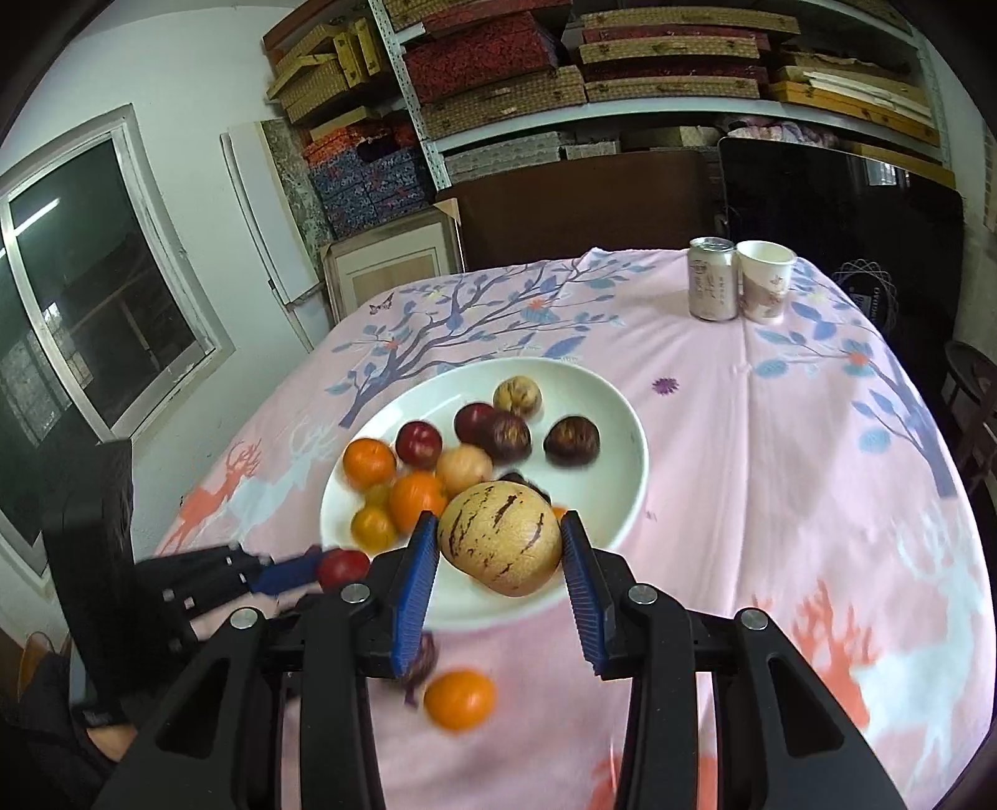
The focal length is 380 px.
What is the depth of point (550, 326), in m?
0.474
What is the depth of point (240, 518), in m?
0.351
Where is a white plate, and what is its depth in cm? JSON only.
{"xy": [607, 490], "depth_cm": 25.6}
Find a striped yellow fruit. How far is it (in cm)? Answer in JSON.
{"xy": [500, 533], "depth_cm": 10.6}
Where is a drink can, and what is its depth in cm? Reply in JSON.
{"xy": [711, 254], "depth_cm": 34.8}
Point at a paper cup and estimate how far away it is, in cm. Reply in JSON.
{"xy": [763, 263], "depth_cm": 31.2}
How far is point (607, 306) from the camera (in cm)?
47.3
